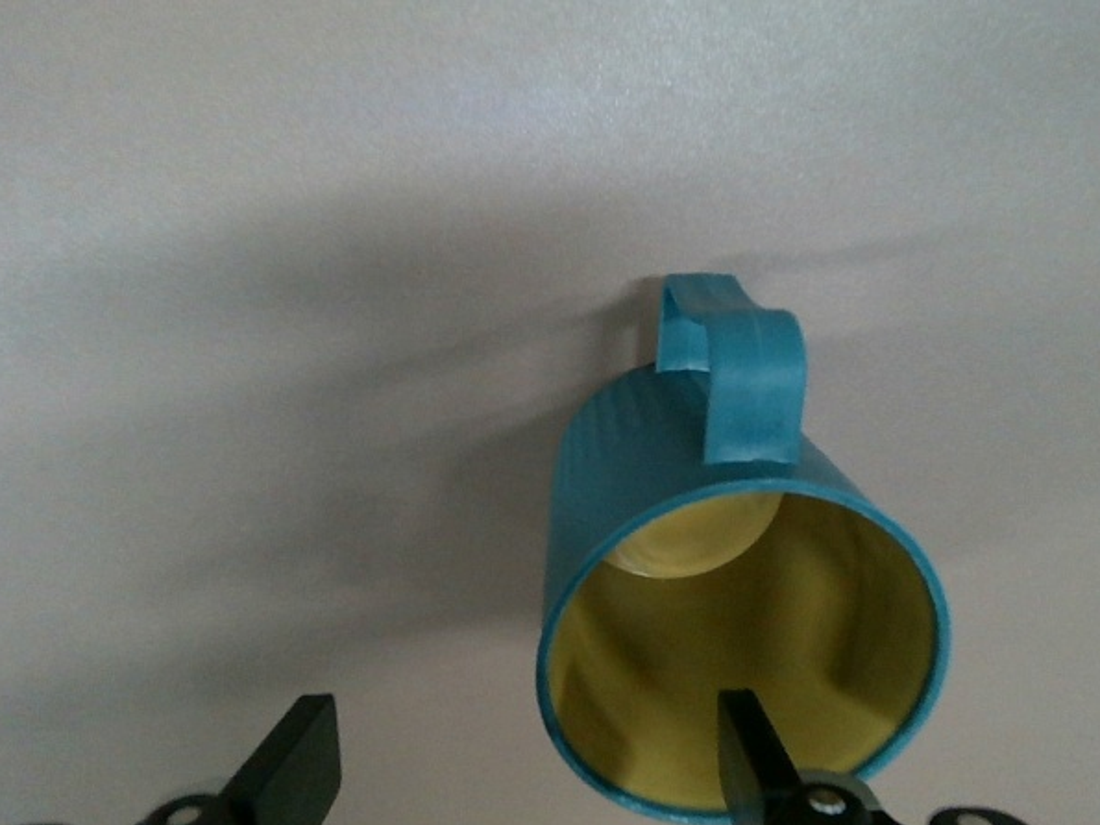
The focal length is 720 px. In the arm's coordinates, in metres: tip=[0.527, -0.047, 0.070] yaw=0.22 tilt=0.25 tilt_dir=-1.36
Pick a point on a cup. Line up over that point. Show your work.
Cup: at (736, 602)
Going straight down, the gripper lands at: (542, 544)
Offset right in the picture ≈ 0.060 m
Offset up in the picture ≈ -0.008 m
Picture right, in the arm's axes = (cos(yaw), sin(yaw)) = (cos(0.22), sin(0.22)) = (0.976, 0.218)
Picture up, in the arm's axes = (-sin(yaw), cos(yaw)) = (-0.218, 0.976)
Move = offset right × picture right + offset up × picture up = 0.060 × (0.976, 0.218) + (-0.008) × (-0.218, 0.976) = (0.060, 0.005) m
New position = tip + move = (0.527, -0.047) + (0.060, 0.005) = (0.587, -0.042) m
Distance to move = √(0.060² + 0.005²) = 0.060 m
Lined up before the move (within 0.02 m)? 0.060 ≥ 0.02, so no
